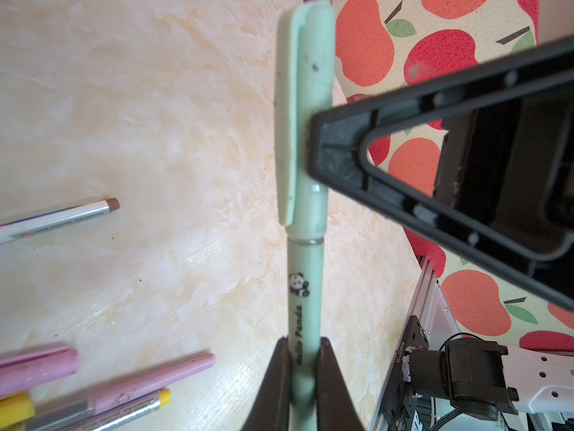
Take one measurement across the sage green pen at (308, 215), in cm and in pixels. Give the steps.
Physical span ≈ 1.4 cm
Opposite edges: (278, 214), (326, 216)
Span in the image = sqrt((326 - 278)^2 + (216 - 214)^2) = 48 px
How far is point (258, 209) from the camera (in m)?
0.296
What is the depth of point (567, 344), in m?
0.551
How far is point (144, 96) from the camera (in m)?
0.237
